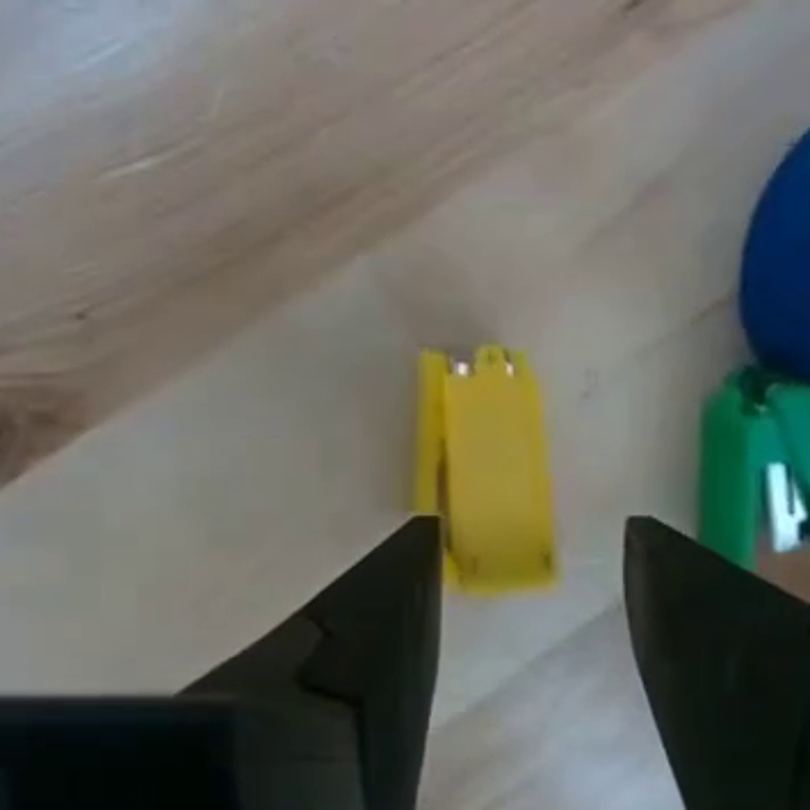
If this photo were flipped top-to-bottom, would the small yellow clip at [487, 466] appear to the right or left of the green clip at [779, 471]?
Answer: Left.
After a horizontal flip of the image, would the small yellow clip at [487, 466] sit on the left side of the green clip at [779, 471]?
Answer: No.
